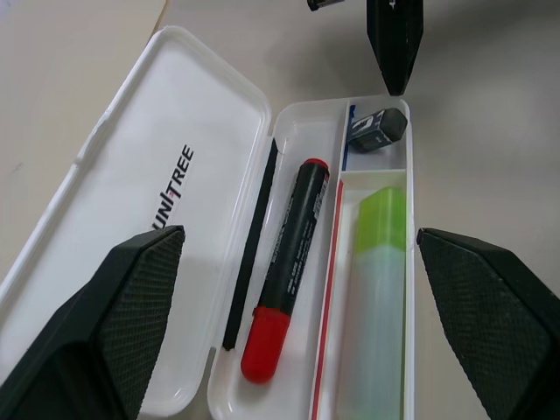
How broad is the red marker? Measure in cm.
Answer: roughly 1.5 centimeters
How big is the red marker along its longest side? Measure in cm.
Answer: roughly 11.1 centimeters
Along the viewing direction, how far away is the red marker? Measure in cm.
Answer: roughly 15.7 centimeters
Distance of the green highlighter from the lens? Measure in cm.
Answer: roughly 13.9 centimeters
